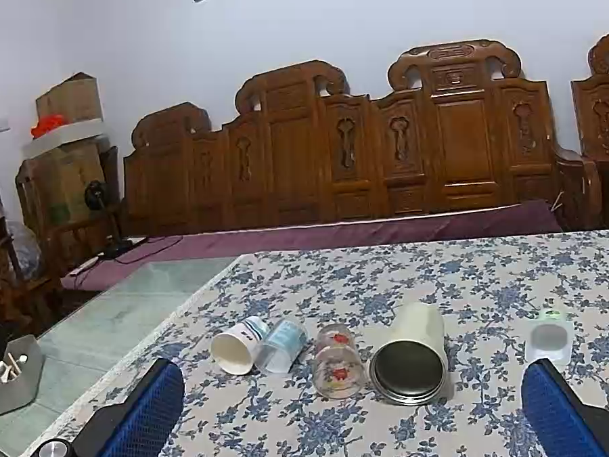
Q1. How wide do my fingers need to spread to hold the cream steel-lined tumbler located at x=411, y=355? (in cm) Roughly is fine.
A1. 9 cm

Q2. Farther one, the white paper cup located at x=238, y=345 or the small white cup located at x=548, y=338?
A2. the white paper cup

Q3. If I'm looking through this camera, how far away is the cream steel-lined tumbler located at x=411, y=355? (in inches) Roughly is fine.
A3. 19 in

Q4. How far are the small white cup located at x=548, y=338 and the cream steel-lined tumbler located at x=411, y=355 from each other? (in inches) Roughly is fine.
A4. 7 in

